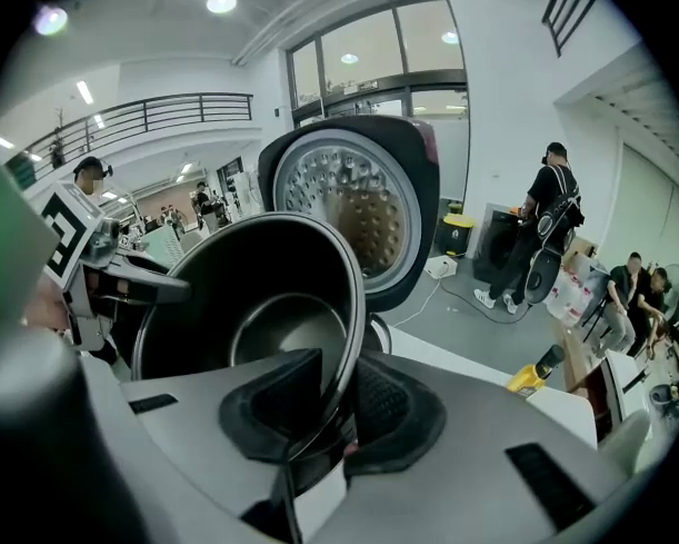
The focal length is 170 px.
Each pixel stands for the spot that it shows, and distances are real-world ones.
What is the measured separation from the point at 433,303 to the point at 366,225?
5.394ft

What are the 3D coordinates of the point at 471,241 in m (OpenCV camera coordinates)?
(1.898, -0.413, 2.036)

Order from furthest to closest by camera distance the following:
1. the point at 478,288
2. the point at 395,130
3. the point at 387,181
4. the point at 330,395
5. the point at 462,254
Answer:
the point at 462,254, the point at 478,288, the point at 387,181, the point at 395,130, the point at 330,395

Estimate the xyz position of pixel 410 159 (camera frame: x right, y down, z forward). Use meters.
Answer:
(0.060, -0.093, 0.118)

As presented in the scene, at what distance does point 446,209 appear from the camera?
244.7 cm

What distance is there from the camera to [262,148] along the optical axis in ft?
11.463

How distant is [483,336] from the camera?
1.138 metres

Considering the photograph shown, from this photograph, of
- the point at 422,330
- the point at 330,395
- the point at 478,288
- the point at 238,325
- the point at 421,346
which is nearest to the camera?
the point at 330,395

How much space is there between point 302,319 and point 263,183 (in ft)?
0.697

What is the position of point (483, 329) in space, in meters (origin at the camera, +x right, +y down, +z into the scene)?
(1.274, 0.521, 1.189)

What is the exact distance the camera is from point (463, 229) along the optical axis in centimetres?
189.3

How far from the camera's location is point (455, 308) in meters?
1.431

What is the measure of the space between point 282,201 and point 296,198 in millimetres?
29

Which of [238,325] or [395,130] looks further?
[238,325]

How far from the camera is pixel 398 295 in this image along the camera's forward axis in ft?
0.704

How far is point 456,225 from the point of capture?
6.316ft

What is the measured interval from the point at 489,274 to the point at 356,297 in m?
2.331

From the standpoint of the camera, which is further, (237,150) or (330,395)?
(237,150)

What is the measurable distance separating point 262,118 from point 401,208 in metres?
5.040

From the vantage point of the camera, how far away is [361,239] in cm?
21.7

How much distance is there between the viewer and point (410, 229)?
16.3 cm

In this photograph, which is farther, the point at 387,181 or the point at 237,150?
the point at 237,150

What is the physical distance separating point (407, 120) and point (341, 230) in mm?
151
